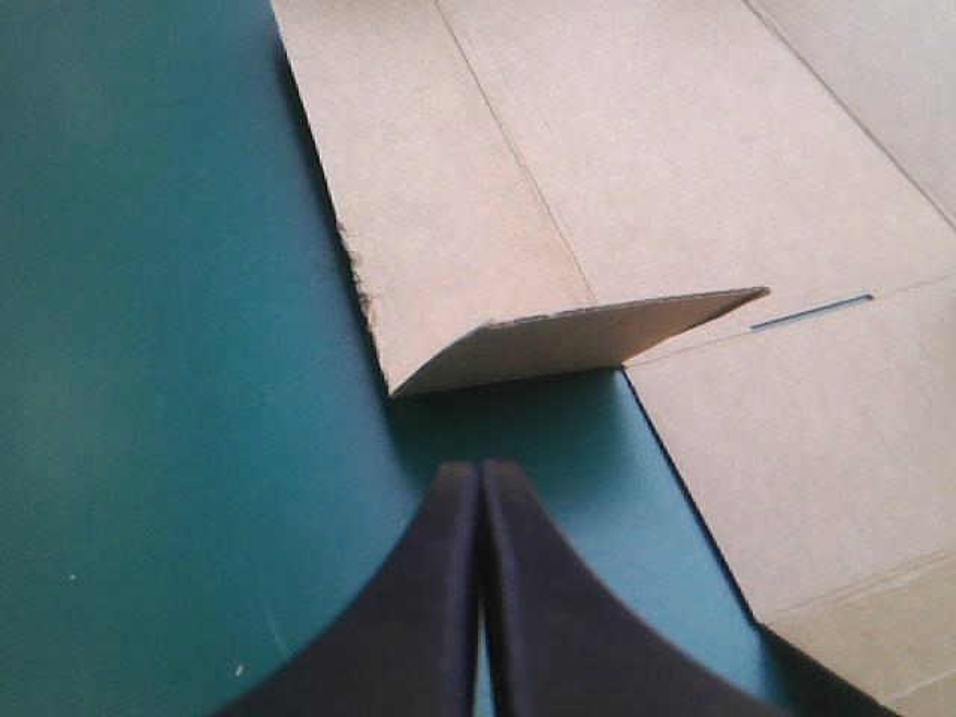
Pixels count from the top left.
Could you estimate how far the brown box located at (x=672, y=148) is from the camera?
345 mm
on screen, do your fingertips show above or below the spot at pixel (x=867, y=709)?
Above
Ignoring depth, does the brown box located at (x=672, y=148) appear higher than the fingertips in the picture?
Yes
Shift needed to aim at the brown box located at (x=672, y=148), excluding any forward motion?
Right by 94 mm / up by 25 mm
